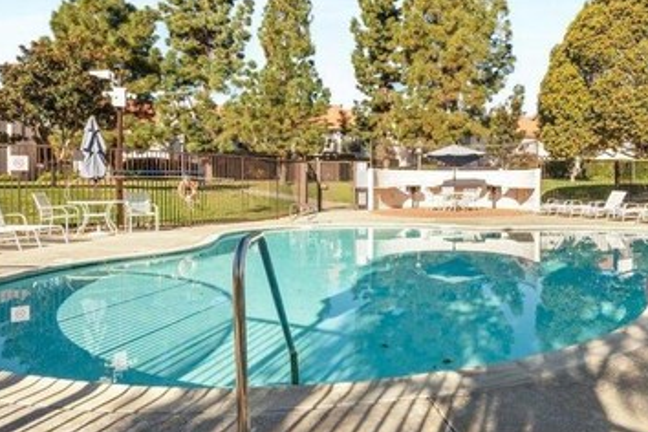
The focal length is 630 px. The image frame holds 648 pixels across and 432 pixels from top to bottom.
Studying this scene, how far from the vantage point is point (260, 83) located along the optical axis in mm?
34046

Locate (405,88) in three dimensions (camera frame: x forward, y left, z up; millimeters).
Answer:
(32078, -4273, 6619)

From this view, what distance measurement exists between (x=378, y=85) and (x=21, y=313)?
90.2ft

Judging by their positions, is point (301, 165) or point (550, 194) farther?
point (550, 194)

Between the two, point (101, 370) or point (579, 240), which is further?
point (579, 240)

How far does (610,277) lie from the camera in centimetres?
1082

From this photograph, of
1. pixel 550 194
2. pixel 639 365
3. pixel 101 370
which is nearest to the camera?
pixel 639 365

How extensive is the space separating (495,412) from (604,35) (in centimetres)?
1976

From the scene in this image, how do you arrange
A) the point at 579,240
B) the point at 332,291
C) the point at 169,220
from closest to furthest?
1. the point at 332,291
2. the point at 579,240
3. the point at 169,220

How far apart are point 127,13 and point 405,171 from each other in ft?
74.2

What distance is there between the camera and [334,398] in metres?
4.26

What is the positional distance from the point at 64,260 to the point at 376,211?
13290mm

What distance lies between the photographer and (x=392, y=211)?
2272cm

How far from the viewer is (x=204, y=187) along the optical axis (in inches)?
859

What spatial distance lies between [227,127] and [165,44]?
239 inches

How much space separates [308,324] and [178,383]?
269 cm

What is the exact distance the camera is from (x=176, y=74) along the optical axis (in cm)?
3523

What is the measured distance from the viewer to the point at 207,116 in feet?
115

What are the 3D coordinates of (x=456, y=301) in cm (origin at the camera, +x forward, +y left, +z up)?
(983, -213, -136)

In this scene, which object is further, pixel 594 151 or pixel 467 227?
pixel 594 151

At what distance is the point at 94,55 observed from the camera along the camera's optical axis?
34.4 m

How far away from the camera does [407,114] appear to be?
102ft

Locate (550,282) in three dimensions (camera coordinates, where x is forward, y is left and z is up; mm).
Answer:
(10756, -4046, -1205)
